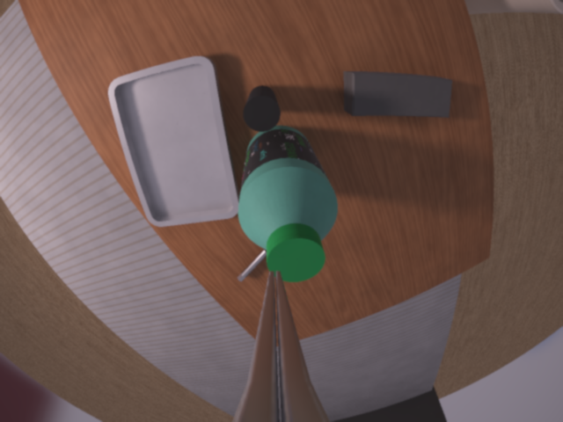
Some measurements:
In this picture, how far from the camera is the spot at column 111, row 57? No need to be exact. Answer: about 20 cm
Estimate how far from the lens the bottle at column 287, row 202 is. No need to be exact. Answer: about 15 cm
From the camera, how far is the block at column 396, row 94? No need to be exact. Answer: about 21 cm
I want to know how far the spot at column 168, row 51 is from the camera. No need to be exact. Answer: about 21 cm
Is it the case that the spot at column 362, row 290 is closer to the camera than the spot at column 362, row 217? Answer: no
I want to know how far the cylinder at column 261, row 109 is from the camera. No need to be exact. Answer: about 17 cm
